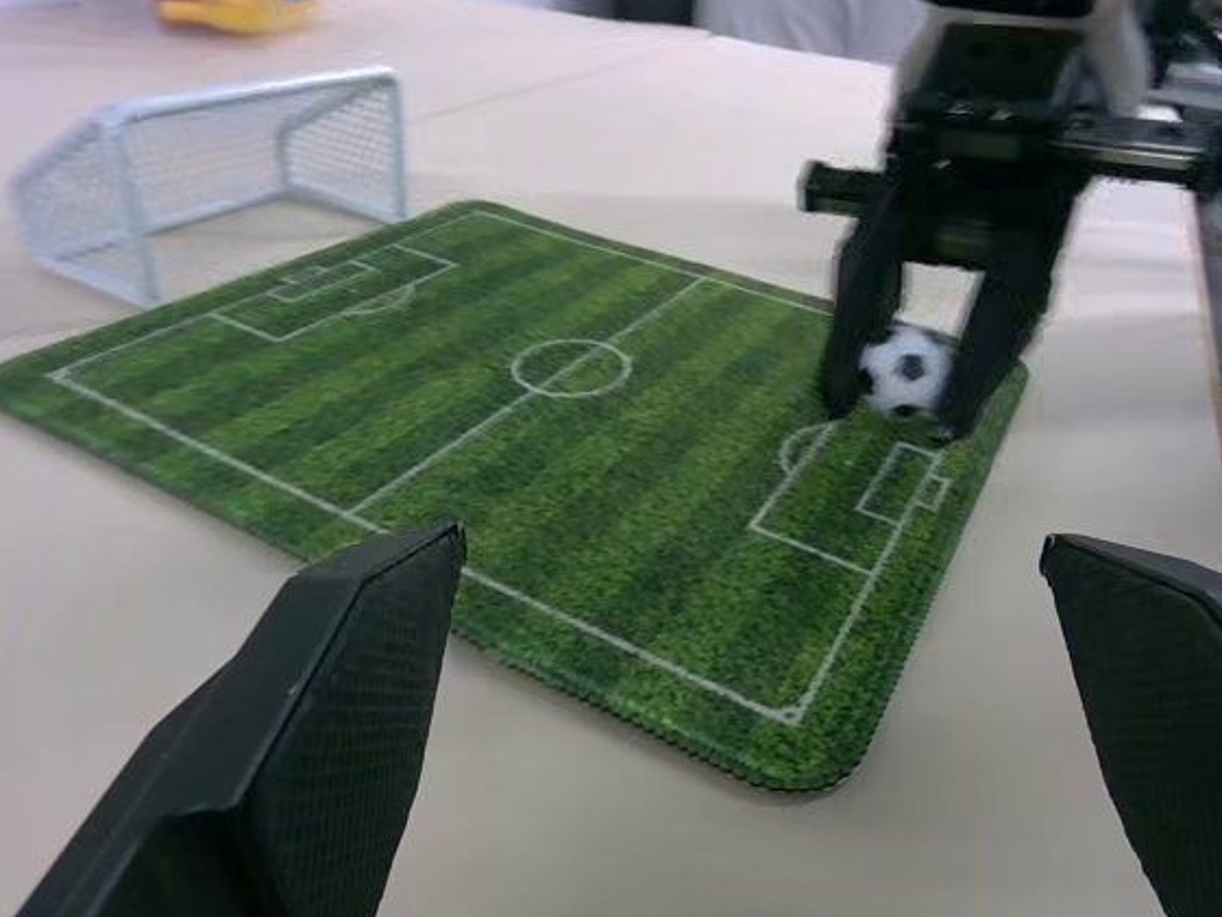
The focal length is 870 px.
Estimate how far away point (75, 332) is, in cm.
24.9
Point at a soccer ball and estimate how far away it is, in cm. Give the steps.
Position in the image: (905, 371)
Endpoints: (906, 327), (906, 417)
Span in the image = 417 − 327 = 90 px
Actual span ≈ 2.3 cm
Depth = focal length × actual span ÷ span in the image = 870 × 2.3 ÷ 90 = 22.2 cm
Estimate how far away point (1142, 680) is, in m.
0.08
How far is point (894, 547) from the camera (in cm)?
19.8
